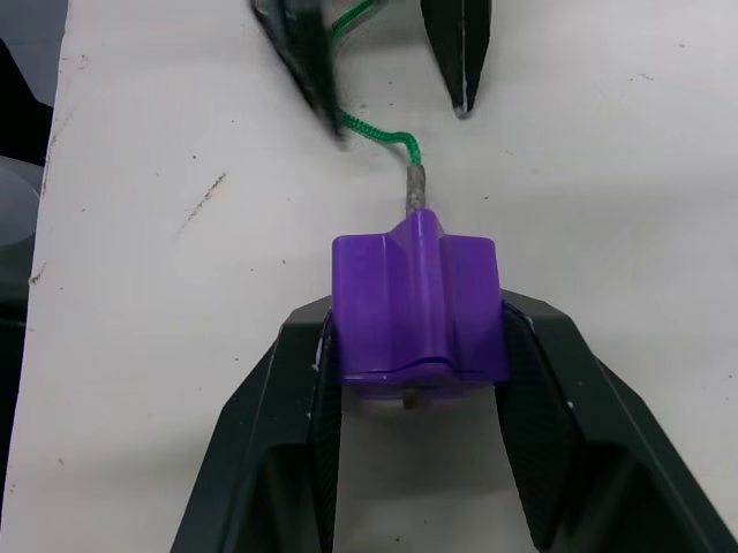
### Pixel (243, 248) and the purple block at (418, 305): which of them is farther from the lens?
pixel (243, 248)

